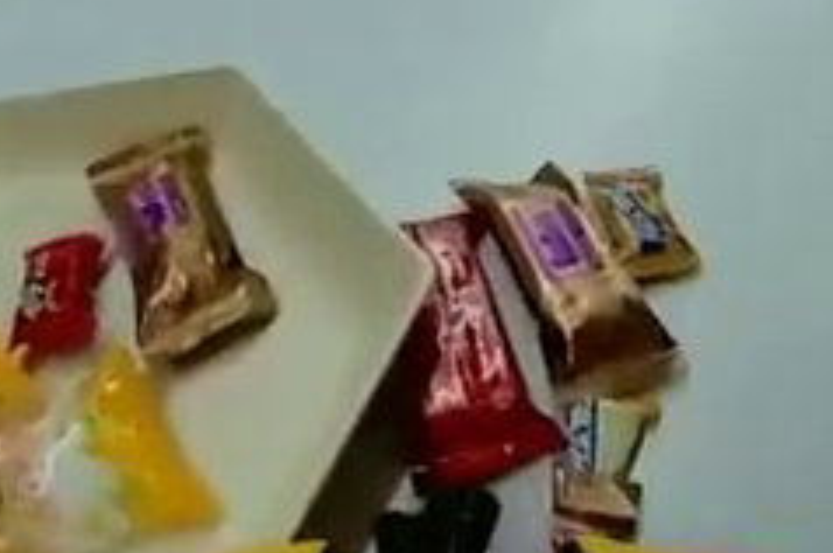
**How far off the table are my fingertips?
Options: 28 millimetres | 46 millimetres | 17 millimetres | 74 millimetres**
46 millimetres

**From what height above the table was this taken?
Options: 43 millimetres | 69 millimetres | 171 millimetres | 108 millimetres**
171 millimetres

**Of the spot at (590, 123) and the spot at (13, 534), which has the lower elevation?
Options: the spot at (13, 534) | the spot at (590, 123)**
the spot at (590, 123)

